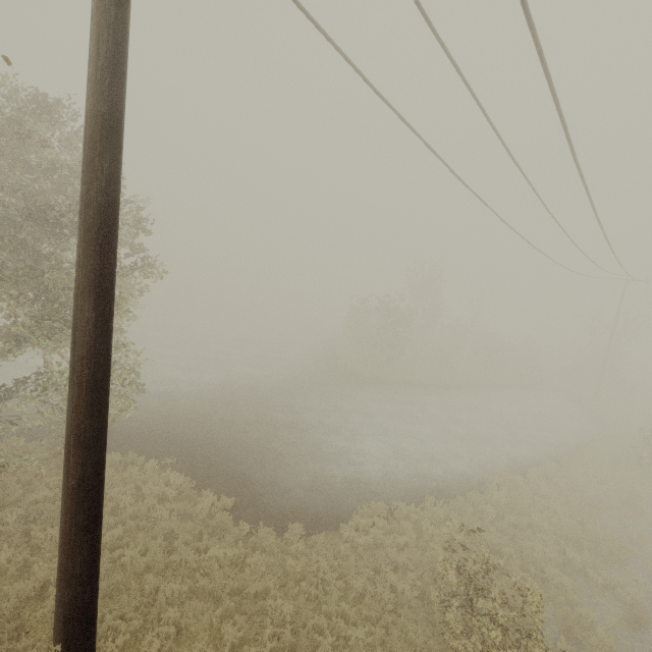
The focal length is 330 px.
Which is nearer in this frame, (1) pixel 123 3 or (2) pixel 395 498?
(1) pixel 123 3

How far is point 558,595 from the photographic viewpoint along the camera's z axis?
9.58m

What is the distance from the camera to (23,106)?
29.3ft

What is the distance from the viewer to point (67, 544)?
2.81 m

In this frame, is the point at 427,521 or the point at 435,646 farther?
the point at 427,521

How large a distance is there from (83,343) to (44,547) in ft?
30.7

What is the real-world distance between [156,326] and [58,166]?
23266 mm

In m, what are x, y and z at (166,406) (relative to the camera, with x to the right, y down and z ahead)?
(-7.99, 4.06, 16.33)

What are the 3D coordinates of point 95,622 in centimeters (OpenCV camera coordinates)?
(-216, 277, 304)

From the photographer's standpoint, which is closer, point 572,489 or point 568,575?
point 568,575

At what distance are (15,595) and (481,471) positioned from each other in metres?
16.8

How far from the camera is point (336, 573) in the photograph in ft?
28.6

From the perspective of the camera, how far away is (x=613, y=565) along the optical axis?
36.2ft

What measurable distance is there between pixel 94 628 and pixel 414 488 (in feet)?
41.6

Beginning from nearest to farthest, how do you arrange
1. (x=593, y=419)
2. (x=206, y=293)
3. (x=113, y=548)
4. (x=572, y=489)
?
(x=113, y=548)
(x=572, y=489)
(x=593, y=419)
(x=206, y=293)

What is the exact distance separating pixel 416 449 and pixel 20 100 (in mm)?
19812

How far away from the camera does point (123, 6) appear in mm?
2354

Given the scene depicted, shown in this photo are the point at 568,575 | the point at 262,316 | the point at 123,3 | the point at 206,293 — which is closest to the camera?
the point at 123,3

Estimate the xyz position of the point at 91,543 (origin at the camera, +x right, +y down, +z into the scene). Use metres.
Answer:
(-2.05, 1.90, 2.85)

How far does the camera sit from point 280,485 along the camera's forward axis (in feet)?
40.2
